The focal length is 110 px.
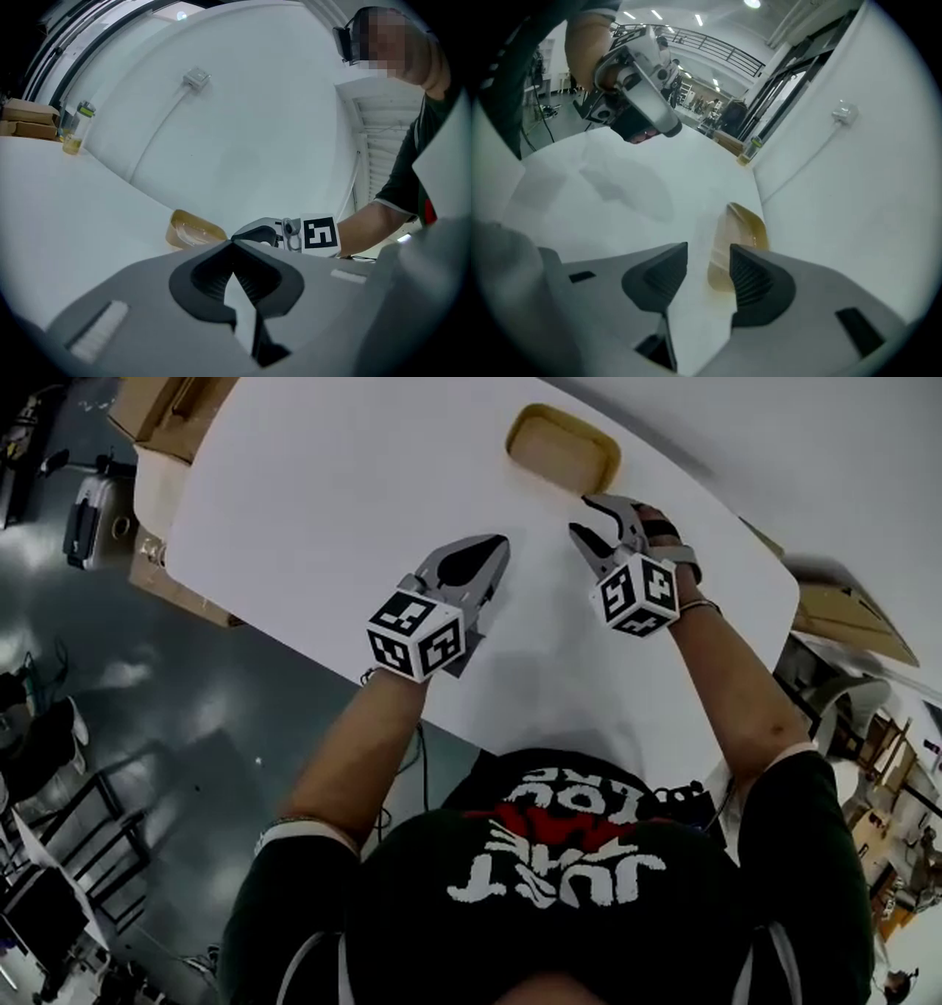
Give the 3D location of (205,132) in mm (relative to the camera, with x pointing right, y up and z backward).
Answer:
(-125, 224, -430)

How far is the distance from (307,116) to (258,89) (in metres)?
0.42

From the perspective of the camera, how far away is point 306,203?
2.645 feet

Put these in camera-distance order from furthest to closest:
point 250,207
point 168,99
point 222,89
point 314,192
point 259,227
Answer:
point 314,192 → point 250,207 → point 222,89 → point 168,99 → point 259,227

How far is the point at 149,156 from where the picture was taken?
0.37 m

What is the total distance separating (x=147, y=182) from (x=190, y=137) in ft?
0.84

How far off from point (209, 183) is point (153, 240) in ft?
1.06

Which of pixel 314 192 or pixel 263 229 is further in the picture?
pixel 314 192

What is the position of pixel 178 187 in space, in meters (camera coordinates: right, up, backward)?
(-0.240, -0.004, -0.436)

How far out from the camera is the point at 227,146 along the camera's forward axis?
0.48m

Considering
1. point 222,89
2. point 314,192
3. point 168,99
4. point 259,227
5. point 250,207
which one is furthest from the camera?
point 314,192

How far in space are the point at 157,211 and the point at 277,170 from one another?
600mm

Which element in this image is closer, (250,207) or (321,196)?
(250,207)

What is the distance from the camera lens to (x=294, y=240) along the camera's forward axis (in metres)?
0.18

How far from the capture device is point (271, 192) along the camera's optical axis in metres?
0.63

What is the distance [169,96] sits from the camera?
13.27 inches

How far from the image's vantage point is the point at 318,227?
163mm

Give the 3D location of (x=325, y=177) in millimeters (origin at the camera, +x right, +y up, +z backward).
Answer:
(811, 79, -850)

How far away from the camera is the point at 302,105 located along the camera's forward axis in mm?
585

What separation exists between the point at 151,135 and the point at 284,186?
2.411ft

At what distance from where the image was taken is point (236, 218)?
1.889ft

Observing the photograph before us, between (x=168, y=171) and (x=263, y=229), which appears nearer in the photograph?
(x=263, y=229)

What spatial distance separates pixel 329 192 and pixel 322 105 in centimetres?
83.8
